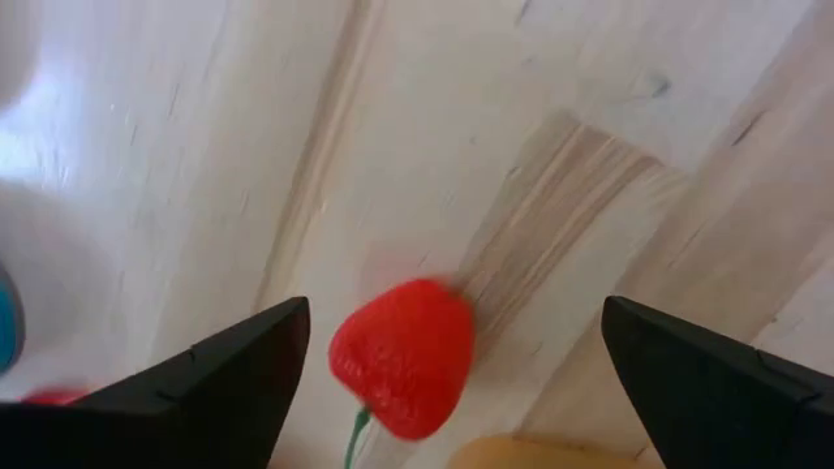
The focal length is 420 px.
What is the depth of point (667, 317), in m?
0.09
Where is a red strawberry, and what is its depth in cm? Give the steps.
Position in the image: (404, 340)
Edges: (365, 401), (464, 302)
Apparent size = sqrt((464 - 365)**2 + (401 - 302)**2) = 140 px
Real size ~ 4.0 cm
Distance from the camera = focal length * real size / apparent size = 420 * 4.0 / 140 = 12.0 cm
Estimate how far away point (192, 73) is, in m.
0.12
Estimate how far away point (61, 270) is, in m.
0.15
